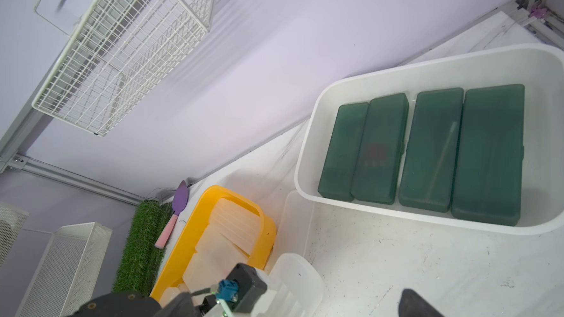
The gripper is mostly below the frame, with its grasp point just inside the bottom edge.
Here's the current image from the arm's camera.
1. How far away from the fingertips is the yellow storage box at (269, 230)?
35.2 centimeters
2. Would a 40 centimeters advance of the TCP along its approach vector fall short of the green pencil cases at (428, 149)? Yes or no?
No
3. In this wrist-cam shot, is the green pencil cases on the left or the right side of the fingers?
Right
